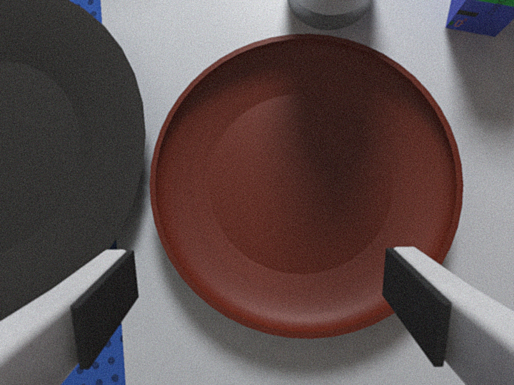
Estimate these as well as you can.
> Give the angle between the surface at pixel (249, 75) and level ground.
24 degrees
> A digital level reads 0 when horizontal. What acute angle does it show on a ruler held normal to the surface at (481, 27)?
0 degrees
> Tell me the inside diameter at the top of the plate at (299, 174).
17.6 centimeters
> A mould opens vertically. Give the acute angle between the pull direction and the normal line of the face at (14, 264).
18 degrees
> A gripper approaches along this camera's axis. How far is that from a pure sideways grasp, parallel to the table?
80 degrees
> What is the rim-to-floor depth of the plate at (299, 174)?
1.7 centimeters
